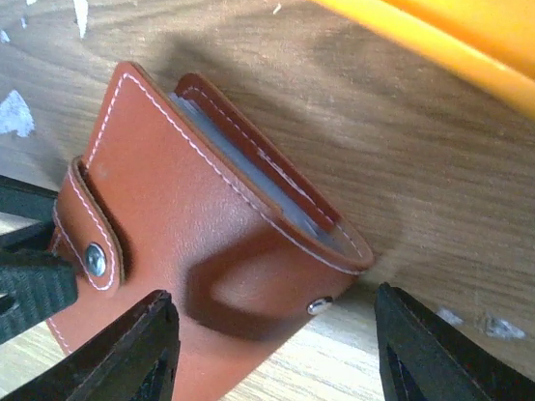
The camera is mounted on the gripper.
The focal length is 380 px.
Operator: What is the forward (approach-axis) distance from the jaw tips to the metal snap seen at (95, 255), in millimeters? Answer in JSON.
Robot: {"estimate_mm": 16}
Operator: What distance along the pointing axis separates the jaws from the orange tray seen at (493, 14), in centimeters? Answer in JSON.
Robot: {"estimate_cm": 0.8}
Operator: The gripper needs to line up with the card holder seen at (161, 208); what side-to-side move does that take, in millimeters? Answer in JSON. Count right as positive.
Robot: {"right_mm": -30}
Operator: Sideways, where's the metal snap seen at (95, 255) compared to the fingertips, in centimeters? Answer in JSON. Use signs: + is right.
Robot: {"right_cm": -5.3}
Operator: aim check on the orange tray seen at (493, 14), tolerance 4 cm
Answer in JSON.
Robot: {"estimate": false}
